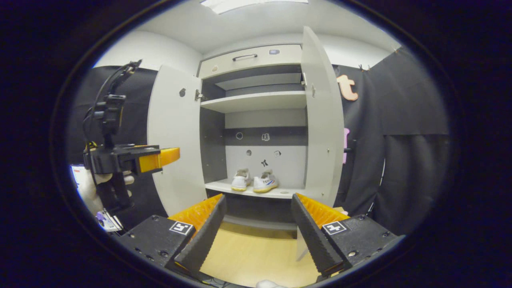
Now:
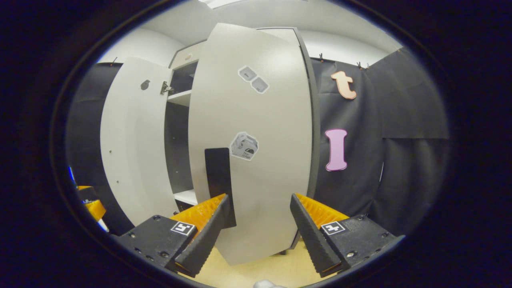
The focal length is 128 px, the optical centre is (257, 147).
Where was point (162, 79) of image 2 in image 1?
[195, 87]
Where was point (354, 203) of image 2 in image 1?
[358, 195]
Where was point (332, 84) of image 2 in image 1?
[336, 87]
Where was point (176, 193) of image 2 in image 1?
[207, 183]
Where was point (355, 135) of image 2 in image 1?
[357, 133]
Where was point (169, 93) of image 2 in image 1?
[201, 100]
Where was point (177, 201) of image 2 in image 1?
[207, 190]
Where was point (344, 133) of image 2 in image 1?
[346, 131]
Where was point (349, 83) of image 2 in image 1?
[351, 85]
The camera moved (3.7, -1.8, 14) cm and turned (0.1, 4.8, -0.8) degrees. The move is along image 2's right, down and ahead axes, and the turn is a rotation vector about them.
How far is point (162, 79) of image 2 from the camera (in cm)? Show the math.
Same point in image 1: (195, 87)
Lens distortion: too large to triangulate
Depth by eye ≈ 31.7 cm
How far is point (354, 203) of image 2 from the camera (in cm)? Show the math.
Same point in image 1: (358, 195)
Lens distortion: too large to triangulate
Depth by eye ≈ 71.9 cm
